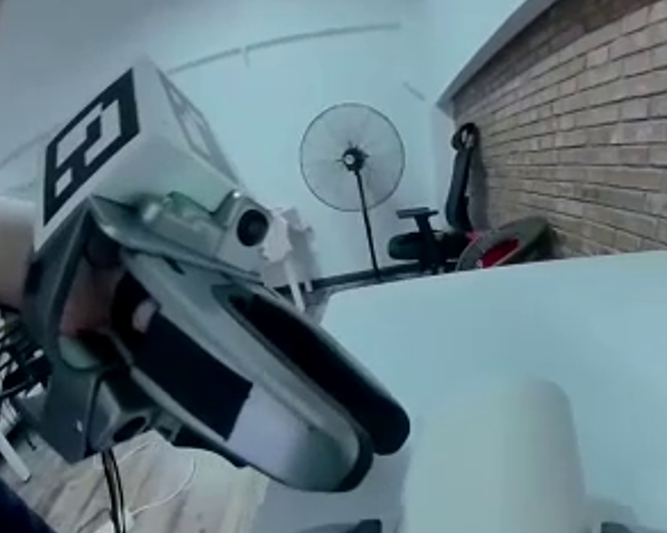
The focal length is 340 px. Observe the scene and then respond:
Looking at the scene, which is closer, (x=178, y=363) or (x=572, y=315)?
(x=178, y=363)

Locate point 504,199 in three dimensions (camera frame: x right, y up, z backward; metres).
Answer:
(0.902, 0.414, -1.789)

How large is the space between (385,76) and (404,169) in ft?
2.65

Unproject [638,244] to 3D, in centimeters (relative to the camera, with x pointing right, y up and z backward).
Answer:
(77.1, 10.8, -68.1)

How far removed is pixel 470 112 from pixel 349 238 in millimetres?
1478

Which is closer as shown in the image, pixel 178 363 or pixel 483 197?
pixel 178 363

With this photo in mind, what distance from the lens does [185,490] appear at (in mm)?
1171

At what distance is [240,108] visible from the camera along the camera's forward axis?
125.50 inches

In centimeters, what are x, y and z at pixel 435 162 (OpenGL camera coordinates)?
(82.6, 92.7, -298.3)

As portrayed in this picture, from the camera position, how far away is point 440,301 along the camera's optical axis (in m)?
0.35

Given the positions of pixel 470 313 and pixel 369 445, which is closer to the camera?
pixel 369 445

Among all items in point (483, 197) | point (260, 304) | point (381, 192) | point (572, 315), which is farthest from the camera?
point (381, 192)

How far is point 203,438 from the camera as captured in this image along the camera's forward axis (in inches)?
4.14

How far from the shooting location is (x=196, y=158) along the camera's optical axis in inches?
6.14

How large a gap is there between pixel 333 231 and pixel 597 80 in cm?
257.4

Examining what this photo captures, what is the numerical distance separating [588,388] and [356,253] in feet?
10.24

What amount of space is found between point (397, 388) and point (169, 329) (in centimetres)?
15.5

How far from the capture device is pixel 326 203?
3.04 meters

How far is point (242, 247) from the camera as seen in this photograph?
0.18m

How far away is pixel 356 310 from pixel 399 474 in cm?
24.1

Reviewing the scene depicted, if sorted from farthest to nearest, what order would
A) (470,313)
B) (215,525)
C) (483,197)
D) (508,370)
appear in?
(483,197) > (215,525) > (470,313) > (508,370)

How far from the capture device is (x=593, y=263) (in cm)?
37.4

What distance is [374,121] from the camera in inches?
113.05
